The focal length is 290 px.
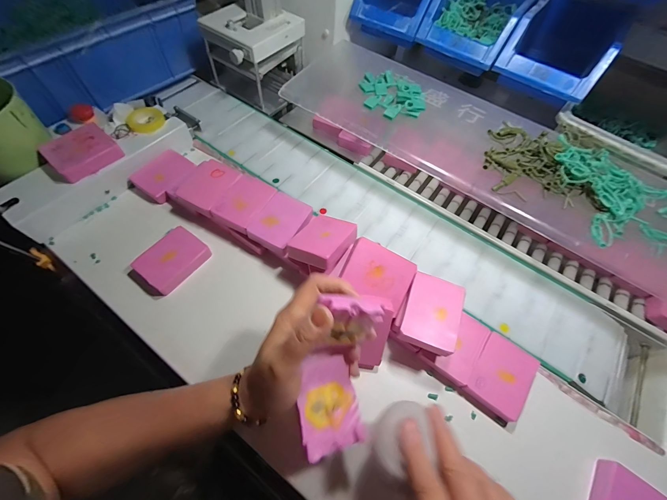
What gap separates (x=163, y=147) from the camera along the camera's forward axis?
457 mm

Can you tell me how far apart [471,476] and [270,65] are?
619mm

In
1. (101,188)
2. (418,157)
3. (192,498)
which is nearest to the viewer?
(192,498)

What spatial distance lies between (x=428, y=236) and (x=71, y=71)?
0.605 meters

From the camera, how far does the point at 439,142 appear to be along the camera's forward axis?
1.600ft

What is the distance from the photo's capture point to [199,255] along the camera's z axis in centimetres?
37.9

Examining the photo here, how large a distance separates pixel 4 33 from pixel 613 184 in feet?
3.094

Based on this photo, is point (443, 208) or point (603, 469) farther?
point (443, 208)

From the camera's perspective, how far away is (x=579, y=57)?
0.466 metres

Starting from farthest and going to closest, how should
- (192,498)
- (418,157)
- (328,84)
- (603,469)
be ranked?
(328,84) → (418,157) → (192,498) → (603,469)

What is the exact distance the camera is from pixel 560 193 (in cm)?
34.7

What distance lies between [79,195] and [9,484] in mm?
336

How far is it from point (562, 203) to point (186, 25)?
0.681 metres

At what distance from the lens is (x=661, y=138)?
46.8 cm

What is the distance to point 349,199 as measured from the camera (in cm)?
45.5

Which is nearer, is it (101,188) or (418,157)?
(101,188)

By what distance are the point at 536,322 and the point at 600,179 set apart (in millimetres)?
181

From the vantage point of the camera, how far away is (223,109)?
0.540 m

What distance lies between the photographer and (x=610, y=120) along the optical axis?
0.493 meters

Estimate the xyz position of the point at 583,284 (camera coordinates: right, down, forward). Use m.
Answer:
(0.358, 0.049, 0.420)

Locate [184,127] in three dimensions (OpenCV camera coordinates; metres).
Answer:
(-0.238, -0.195, 0.467)

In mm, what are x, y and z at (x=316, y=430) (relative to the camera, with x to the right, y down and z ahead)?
(-14, 148, 238)

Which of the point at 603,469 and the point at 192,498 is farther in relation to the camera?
the point at 192,498
